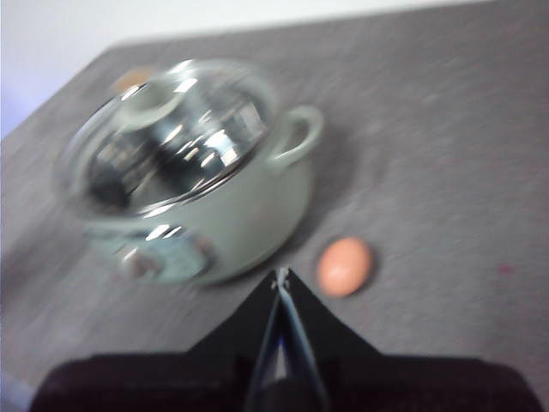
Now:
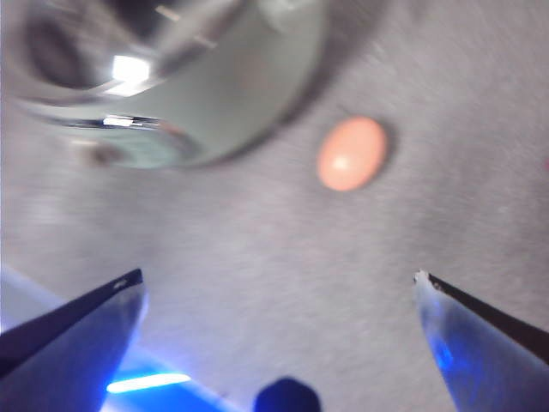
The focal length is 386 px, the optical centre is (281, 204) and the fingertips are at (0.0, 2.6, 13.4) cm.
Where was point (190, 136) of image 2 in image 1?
[216, 247]
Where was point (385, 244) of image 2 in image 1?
[383, 341]
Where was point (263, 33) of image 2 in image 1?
[267, 177]
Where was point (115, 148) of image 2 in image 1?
[155, 257]
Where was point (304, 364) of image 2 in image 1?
out of view
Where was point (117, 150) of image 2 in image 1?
[156, 260]
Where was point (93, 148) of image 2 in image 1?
[136, 258]
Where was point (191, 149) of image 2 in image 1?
[214, 262]
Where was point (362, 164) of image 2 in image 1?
[353, 275]
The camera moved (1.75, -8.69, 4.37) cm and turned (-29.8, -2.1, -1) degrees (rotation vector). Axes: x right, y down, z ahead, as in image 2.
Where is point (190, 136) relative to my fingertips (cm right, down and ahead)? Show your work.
Match in image 1: (216, 247)
Lens distortion: small
Without the rotation = (216, 247) rotated by (29.8, 2.1, 1) degrees = (227, 36)
Parallax in y = 36 - 136 = -100 px
Pixels from centre = 36 - 204 = -168 px
Depth = (focal length × move down - pixels from centre × move ahead) / parallax = (386 × (-8.69) - (-168) × 4.37) / (-100) = (-3354.34 - (-734.16)) / (-100) = -2620.18 / (-100) = 26.2 cm
Right of the camera = (x - centre x) × depth / focal length = (190 - 281) × 26.2 / 386 = -6.2 cm
Down from the camera = (y - centre y) × depth / focal length = (136 - 204) × 26.2 / 386 = -4.6 cm
Offset = (right, down, depth) - fingertips = (-6.2, -4.6, 26.2) - (0.0, 2.6, 13.4) = (-6.2, -7.2, 12.8) cm
Between the fingers? no
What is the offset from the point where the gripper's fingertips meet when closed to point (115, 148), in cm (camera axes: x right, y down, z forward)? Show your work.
Match in image 1: (155, 257)
Lens distortion: small
Without the rotation = (155, 257) rotated by (29.8, 2.1, 1) degrees = (164, 46)
Parallax in y = 46 - 148 = -102 px
Pixels from centre = 46 - 204 = -158 px
Depth = (focal length × move down - pixels from centre × move ahead) / parallax = (386 × (-8.69) - (-158) × 4.37) / (-102) = (-3354.34 - (-690.46)) / (-102) = -2663.88 / (-102) = 26.1 cm
Right of the camera = (x - centre x) × depth / focal length = (115 - 281) × 26.1 / 386 = -11.2 cm
Down from the camera = (y - centre y) × depth / focal length = (148 - 204) × 26.1 / 386 = -3.8 cm
Offset = (right, down, depth) - fingertips = (-11.2, -3.8, 26.1) - (0.0, 2.6, 13.4) = (-11.2, -6.4, 12.7) cm
Between the fingers? no
